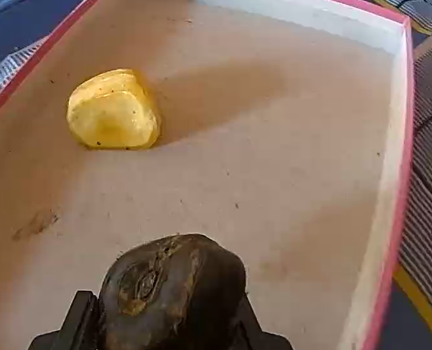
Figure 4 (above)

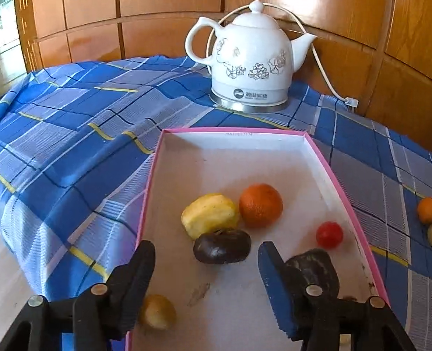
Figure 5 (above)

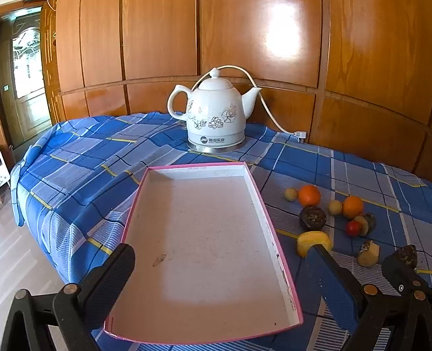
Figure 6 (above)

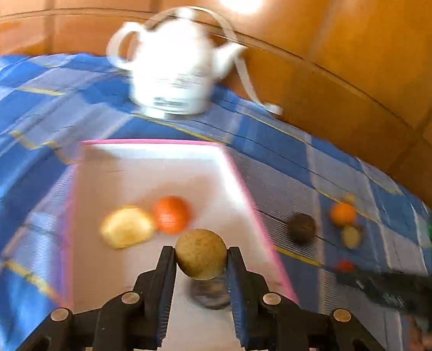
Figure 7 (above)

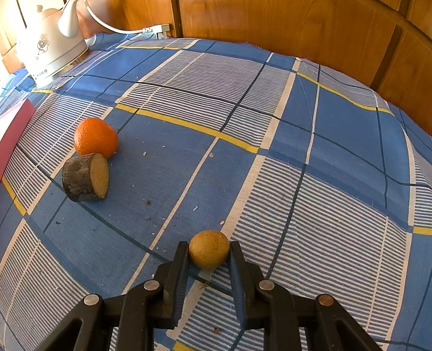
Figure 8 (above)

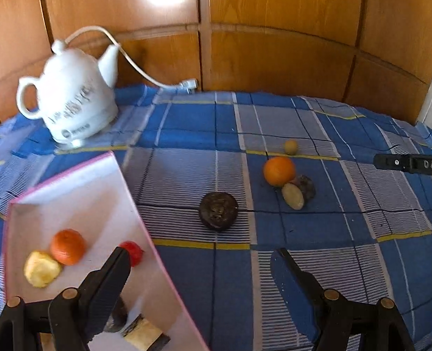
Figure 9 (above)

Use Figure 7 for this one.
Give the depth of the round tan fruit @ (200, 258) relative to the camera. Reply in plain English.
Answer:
Around 108 mm.
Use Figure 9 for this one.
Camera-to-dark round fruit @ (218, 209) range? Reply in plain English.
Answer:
The camera is 220 mm from the dark round fruit @ (218, 209).
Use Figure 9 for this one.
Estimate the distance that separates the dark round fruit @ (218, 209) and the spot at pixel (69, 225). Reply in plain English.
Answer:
185 mm or so.
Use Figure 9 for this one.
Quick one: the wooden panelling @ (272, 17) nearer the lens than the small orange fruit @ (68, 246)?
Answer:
No
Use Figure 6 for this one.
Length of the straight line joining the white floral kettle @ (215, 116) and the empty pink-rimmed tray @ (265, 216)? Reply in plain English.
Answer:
I get 270 mm.
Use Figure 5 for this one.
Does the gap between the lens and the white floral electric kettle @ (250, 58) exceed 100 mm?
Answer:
Yes
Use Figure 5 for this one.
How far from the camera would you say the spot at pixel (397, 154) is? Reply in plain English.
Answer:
It's 335 mm away.
